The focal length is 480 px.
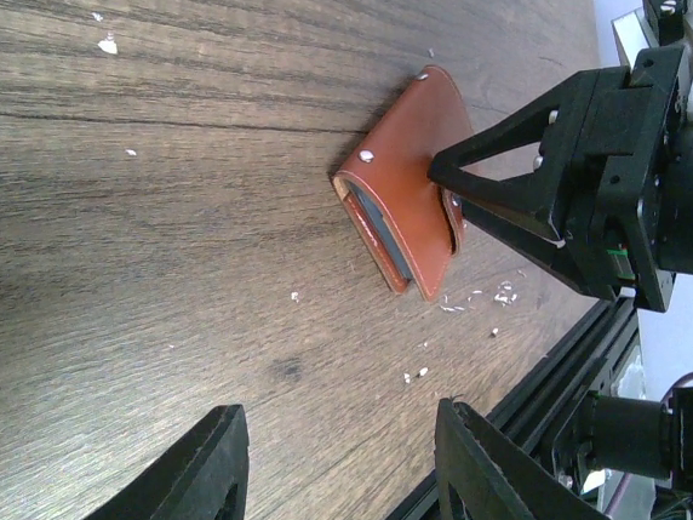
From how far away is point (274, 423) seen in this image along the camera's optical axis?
17.2 cm

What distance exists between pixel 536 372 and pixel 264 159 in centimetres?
29.7

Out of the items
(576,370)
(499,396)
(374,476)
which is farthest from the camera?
(576,370)

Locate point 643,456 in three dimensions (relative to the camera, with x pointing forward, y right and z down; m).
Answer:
(0.380, 0.238, 0.157)

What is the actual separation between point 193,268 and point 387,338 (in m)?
0.11

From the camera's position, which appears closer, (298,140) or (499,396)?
(298,140)

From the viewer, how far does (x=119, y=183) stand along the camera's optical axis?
13.4 cm

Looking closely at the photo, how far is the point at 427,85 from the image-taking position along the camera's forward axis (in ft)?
0.81

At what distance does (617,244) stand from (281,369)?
12.8cm

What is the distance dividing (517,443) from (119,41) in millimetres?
342

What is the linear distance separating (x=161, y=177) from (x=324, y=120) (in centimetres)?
8.2

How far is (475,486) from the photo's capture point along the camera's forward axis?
7.0cm

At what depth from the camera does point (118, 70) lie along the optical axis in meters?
0.14

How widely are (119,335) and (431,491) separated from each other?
0.620 ft

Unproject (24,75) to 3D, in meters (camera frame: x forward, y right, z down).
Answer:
(0.117, -0.081, -0.046)

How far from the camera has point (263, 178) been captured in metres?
0.17

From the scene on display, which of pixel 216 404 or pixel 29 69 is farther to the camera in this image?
pixel 216 404

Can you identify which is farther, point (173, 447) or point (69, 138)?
point (69, 138)

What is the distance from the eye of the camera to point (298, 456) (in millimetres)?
180

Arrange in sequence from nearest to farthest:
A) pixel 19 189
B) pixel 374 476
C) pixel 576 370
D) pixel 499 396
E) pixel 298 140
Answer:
pixel 19 189, pixel 298 140, pixel 374 476, pixel 499 396, pixel 576 370

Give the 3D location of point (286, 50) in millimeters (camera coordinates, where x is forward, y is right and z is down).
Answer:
(187, -24, -83)

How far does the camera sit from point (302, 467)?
0.18 meters

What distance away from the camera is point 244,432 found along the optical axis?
93mm
